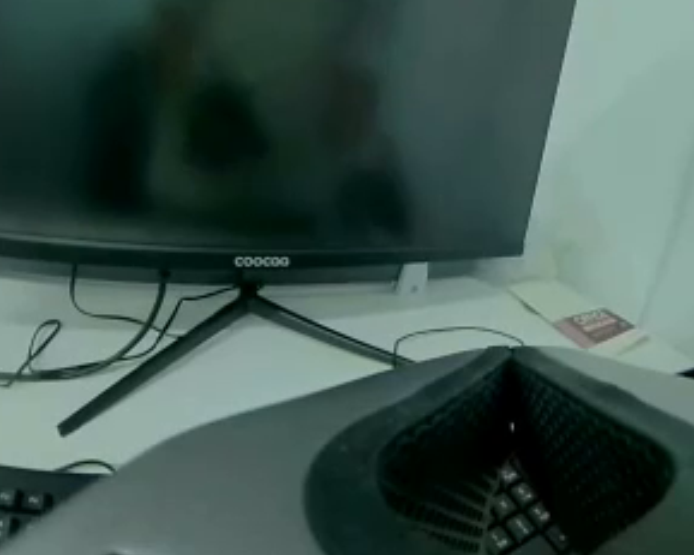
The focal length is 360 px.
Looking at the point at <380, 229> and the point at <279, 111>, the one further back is the point at <380, 229>.
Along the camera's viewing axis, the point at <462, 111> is 31.8 cm out.
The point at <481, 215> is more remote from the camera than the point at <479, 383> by 28.9 cm.
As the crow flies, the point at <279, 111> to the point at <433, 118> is 13.9 cm.
